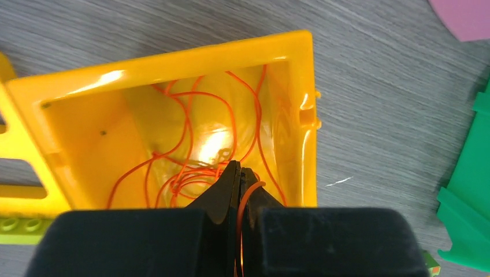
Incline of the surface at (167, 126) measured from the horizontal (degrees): 2
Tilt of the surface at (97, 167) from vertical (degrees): 4
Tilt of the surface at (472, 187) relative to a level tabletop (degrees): 86
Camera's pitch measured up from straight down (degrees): 25
